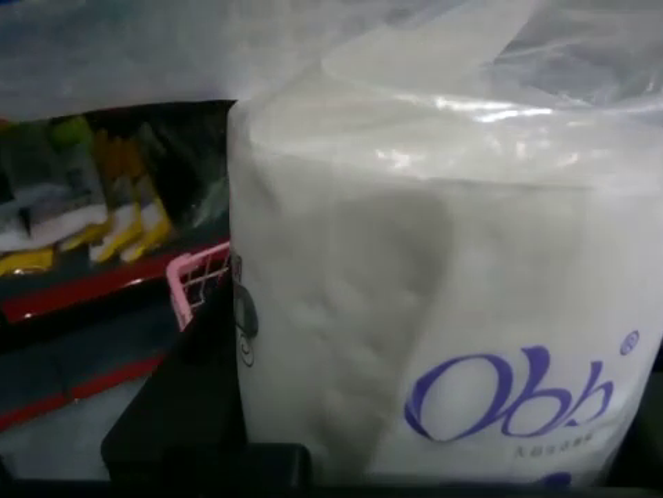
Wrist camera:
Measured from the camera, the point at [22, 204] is 75 cm away.
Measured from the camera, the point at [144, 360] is 109 cm away.
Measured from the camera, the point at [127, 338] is 110 cm away.
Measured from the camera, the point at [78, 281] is 78 cm away.
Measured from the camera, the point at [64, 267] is 79 cm away.
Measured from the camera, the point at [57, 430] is 103 cm away.
